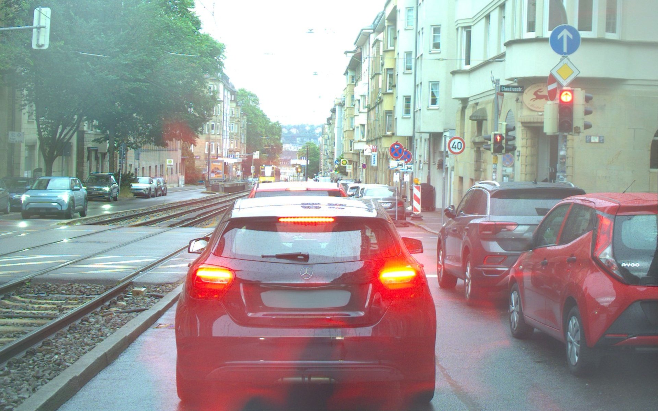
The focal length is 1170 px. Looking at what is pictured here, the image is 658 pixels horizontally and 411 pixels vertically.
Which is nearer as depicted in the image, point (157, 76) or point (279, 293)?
point (279, 293)

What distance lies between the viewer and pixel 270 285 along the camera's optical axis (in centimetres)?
763

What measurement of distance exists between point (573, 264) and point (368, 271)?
2728mm

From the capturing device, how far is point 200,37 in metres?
74.7

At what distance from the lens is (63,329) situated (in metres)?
12.1

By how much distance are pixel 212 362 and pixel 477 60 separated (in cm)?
4215

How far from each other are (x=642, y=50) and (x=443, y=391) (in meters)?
28.4

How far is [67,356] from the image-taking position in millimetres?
10325

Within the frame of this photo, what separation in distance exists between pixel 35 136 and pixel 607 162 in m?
42.2

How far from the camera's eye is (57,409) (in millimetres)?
7702

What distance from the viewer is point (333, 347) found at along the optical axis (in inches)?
296

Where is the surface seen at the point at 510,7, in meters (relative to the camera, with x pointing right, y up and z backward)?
(6.48, 6.80, -41.32)

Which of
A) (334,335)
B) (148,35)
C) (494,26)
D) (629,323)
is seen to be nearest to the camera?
(334,335)

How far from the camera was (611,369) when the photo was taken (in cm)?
952

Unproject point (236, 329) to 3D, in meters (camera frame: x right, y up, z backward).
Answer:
(-0.58, -0.82, -7.59)

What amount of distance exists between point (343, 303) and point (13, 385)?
3.00 m

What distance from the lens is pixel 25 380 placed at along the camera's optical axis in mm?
9136

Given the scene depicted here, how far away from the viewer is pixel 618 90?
1348 inches

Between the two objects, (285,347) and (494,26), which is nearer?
(285,347)

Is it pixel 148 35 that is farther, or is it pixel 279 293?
pixel 148 35

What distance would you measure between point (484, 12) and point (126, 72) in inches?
704

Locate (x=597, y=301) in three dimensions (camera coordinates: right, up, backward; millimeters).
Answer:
(2073, -765, -8995)

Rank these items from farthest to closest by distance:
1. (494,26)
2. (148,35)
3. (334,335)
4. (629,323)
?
(148,35) > (494,26) > (629,323) > (334,335)
